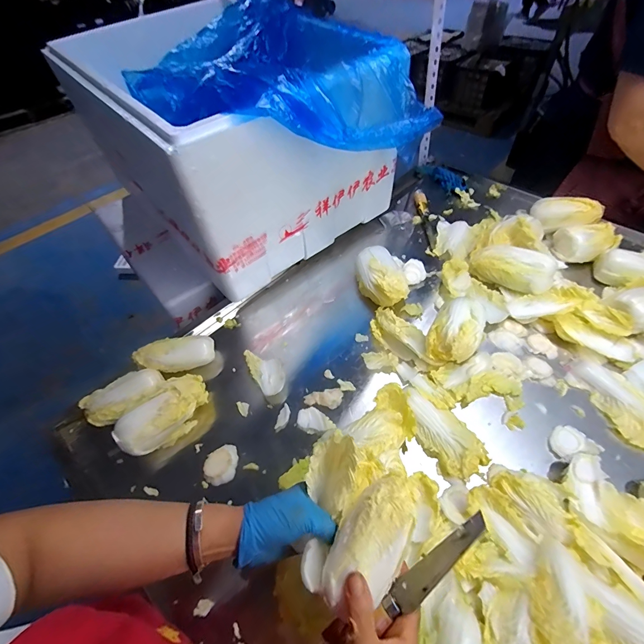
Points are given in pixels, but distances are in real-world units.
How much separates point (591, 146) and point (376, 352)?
0.648 metres

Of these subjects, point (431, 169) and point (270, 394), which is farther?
point (431, 169)

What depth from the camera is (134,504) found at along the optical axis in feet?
1.074

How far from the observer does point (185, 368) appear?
1.887 feet

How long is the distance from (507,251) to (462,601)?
21.92 inches

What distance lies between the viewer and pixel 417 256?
0.743 meters

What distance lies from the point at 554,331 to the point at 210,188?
60.9 centimetres

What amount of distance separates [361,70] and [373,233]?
1.070ft

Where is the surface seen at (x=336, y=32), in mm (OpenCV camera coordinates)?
(27, -527, 631)

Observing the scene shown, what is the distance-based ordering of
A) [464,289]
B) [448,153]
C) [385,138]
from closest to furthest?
[385,138], [464,289], [448,153]

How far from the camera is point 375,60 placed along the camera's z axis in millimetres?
534

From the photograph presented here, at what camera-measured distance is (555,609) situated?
35.0cm

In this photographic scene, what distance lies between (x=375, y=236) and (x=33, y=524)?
71.9 centimetres

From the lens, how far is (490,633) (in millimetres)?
364

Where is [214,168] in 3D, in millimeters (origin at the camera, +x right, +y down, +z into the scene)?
(-143, -203, 459)

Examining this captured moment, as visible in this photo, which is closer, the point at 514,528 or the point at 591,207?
the point at 514,528

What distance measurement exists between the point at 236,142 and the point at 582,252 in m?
0.659

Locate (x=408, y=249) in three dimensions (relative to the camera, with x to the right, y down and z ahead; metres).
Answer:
(0.189, -0.159, 0.760)

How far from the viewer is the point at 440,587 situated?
1.289 feet

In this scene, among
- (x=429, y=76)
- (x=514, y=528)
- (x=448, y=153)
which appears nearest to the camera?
(x=514, y=528)

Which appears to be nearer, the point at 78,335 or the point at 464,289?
the point at 464,289

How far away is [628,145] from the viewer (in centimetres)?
63.5

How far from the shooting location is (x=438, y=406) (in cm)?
52.7
